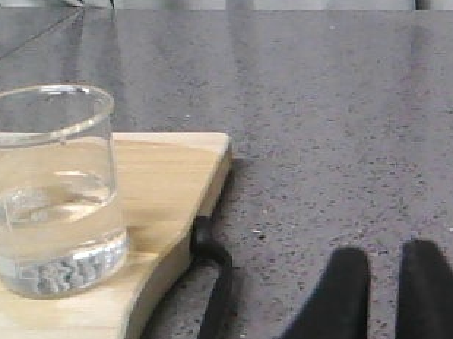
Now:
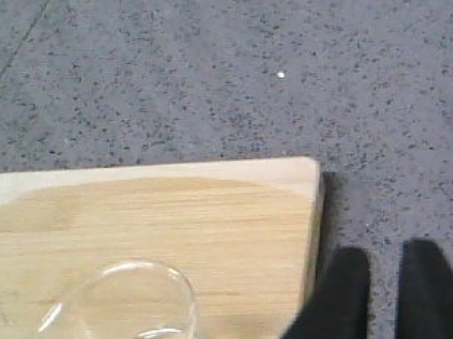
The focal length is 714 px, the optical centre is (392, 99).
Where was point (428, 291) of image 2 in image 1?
on the gripper
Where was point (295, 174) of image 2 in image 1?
[207, 140]
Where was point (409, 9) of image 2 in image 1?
[326, 79]
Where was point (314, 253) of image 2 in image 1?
[216, 192]
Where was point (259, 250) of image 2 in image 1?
[165, 177]
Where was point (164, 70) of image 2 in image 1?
hidden
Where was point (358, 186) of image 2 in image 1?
[263, 167]
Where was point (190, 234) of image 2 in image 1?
hidden
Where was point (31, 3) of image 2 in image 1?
out of view
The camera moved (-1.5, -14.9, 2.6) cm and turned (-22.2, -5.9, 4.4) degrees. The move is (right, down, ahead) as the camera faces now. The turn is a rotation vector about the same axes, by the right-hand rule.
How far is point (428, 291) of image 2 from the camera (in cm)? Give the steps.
In image 1: it moves with the camera, so can't triangulate
Depth by eye: about 9.9 cm
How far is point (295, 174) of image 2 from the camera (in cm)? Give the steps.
In image 1: (207, 140)
Lens distortion: small
Without the rotation = (207, 140) rotated by (22.2, 5.9, -4.4) degrees = (270, -131)
Disparity in y = -131 - 174 = -305 px
Pixels from centre = -131 - 99 = -230 px
Depth = (focal length * move down - pixels from centre * move ahead) / disparity = (714 * (-14.9) - (-230) * 2.6) / (-305) = (-10638.6 - (-598)) / (-305) = -10040.6 / (-305) = 32.9 cm
